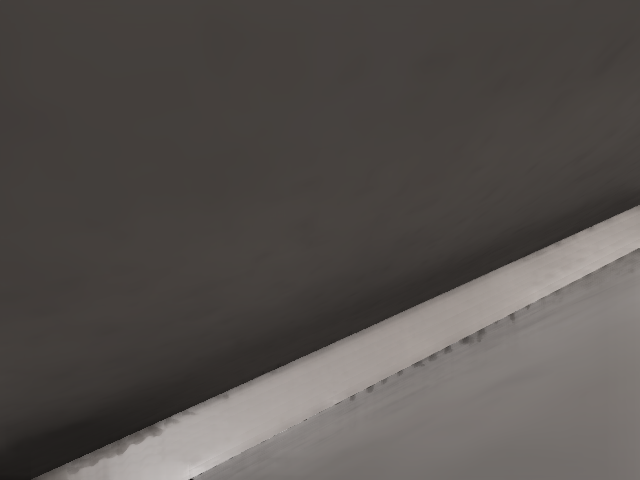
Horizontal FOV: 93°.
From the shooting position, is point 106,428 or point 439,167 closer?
point 439,167

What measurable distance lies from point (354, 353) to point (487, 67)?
68.0 cm

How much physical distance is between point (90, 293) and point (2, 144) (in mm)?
106

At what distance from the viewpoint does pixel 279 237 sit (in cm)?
21.3

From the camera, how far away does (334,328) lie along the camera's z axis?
58.9 cm

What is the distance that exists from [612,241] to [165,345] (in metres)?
1.29

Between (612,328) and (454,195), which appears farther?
(454,195)

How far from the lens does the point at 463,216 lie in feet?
1.14

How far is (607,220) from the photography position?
102.7cm

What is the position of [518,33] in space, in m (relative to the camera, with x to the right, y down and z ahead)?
(0.096, -0.099, 0.147)

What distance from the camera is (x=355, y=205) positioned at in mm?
221

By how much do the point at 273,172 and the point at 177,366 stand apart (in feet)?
1.03

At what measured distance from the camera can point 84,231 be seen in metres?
0.14

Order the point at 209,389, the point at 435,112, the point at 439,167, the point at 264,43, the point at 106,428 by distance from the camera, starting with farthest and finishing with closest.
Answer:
the point at 209,389
the point at 106,428
the point at 439,167
the point at 435,112
the point at 264,43

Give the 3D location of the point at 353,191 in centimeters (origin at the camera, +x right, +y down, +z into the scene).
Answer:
(2.2, -3.2, 20.4)

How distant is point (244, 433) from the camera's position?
2.078ft

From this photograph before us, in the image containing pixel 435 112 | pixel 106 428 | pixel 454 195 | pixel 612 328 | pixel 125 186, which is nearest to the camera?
pixel 612 328

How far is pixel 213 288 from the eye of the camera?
23.5cm

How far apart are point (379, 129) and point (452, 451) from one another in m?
0.15

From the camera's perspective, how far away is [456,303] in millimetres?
824

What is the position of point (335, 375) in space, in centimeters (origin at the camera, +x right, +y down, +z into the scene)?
(3.6, 31.3, 70.6)

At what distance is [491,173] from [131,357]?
369 millimetres

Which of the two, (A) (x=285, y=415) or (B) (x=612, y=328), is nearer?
(B) (x=612, y=328)
